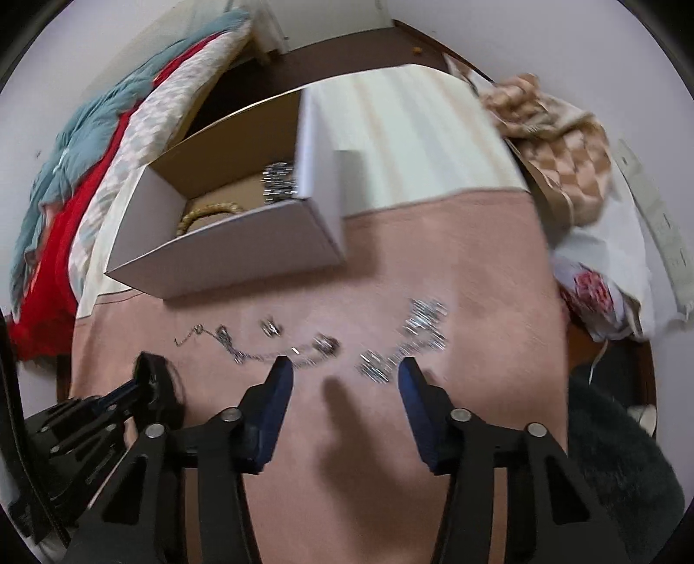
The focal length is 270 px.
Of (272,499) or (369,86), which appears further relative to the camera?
(369,86)

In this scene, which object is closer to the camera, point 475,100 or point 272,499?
point 272,499

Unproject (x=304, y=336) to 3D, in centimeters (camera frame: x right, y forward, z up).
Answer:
(-2.6, 16.4, -2.6)

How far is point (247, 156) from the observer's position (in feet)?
0.69

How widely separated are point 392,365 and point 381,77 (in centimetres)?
31.4

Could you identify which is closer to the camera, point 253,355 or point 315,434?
point 315,434

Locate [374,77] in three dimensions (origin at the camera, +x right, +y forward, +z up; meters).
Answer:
(0.036, 0.243, 0.262)

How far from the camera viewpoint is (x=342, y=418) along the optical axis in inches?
5.61

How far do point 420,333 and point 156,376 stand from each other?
0.19 metres

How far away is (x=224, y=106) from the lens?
126.7 centimetres

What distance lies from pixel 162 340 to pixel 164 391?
0.06 metres

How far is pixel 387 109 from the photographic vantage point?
0.22 metres

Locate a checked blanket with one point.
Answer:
(560,143)

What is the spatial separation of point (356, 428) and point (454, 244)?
128 mm

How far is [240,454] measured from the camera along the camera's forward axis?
61mm

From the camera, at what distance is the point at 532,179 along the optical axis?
389 mm

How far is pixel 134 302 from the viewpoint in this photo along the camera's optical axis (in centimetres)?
22.2

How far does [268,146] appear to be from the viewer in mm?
202
